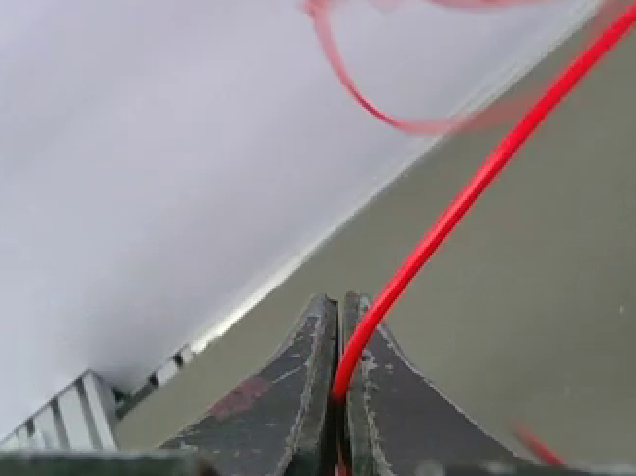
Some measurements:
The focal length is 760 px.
What's the distance to the spot at column 183, row 90 from the camera position?
=> 0.643 meters
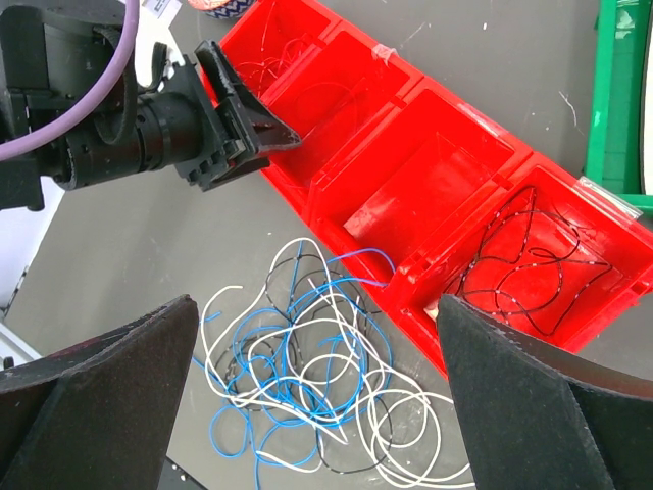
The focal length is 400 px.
What's the distance to the spot at column 262, row 378 from the camera position?
=> 0.437 meters
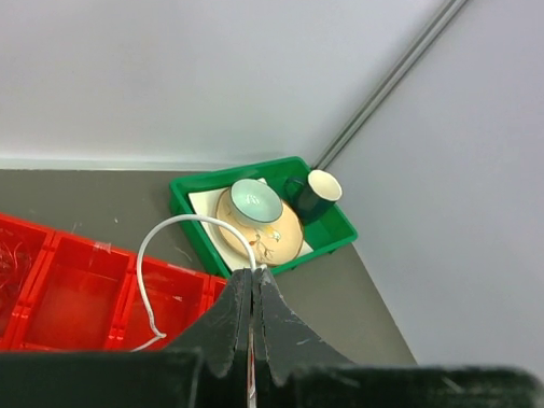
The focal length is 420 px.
What's the distance to the spot at column 178, row 131 from the camera position?
=> 0.858 meters
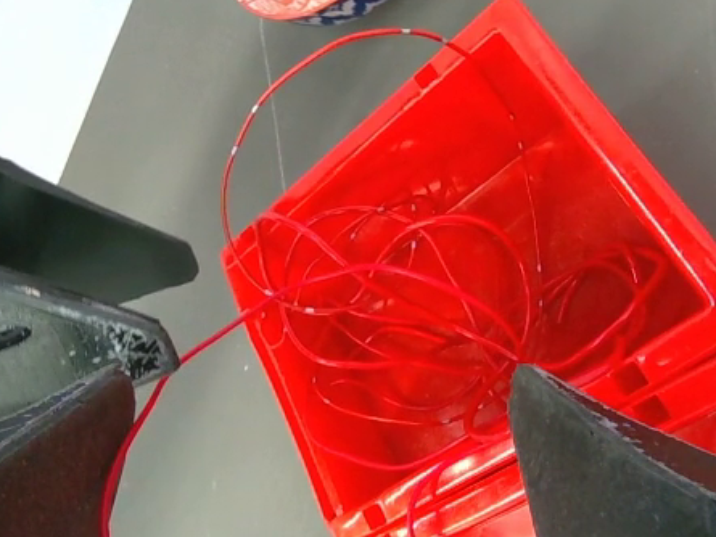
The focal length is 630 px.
What's the distance to the spot at column 427, row 102 from the camera position?
=> 0.209 meters
